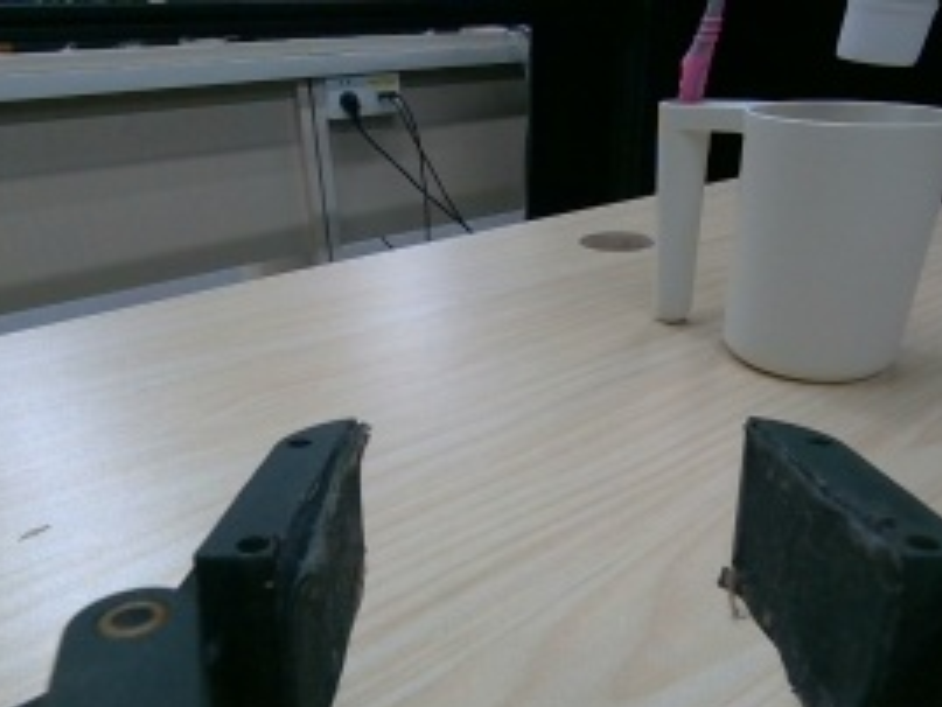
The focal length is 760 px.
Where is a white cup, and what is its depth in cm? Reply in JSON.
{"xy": [849, 162], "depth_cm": 25.6}
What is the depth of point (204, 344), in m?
0.357
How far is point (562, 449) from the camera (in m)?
0.265
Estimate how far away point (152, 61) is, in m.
1.302
